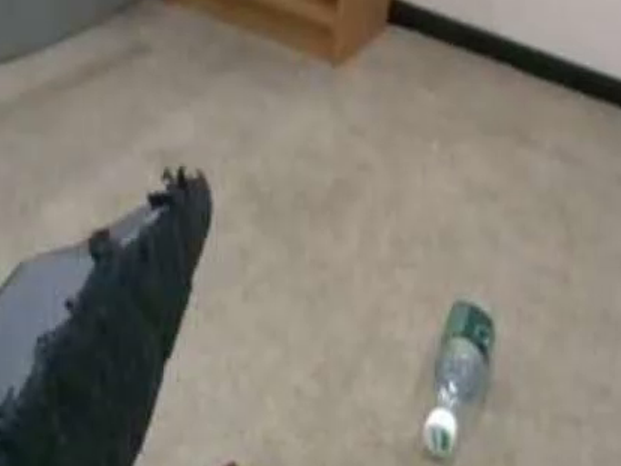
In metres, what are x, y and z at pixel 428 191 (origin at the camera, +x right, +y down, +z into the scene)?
(0.188, -0.049, 1.143)

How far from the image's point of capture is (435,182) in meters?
1.172

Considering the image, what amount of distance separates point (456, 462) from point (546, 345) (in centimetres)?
22.7

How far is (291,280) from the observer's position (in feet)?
3.026

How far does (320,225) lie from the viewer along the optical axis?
1.025 meters

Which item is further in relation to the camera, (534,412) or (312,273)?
(312,273)

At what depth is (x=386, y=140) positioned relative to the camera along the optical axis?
1260mm

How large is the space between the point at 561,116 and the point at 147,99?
0.813 m

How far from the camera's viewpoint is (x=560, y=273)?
1012 mm

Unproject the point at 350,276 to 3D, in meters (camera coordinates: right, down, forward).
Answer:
(0.054, 0.042, 0.943)

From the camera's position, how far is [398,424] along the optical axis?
75.7cm

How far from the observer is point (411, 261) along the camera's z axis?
0.990 meters

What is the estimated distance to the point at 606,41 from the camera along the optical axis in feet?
5.040

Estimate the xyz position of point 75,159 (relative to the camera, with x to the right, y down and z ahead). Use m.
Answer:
(-0.309, -0.076, 1.066)

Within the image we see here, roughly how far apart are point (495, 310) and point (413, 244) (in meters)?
0.147

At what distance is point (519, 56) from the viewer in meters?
1.631

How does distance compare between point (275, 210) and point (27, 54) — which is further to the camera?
point (27, 54)

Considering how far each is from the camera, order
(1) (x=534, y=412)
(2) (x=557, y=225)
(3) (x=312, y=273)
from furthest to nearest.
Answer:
(2) (x=557, y=225), (3) (x=312, y=273), (1) (x=534, y=412)

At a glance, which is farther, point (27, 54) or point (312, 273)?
point (27, 54)

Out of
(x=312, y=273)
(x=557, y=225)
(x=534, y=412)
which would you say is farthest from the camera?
(x=557, y=225)

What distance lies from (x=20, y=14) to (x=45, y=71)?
0.254ft

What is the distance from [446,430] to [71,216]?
521mm

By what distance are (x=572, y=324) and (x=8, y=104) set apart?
33.28 inches
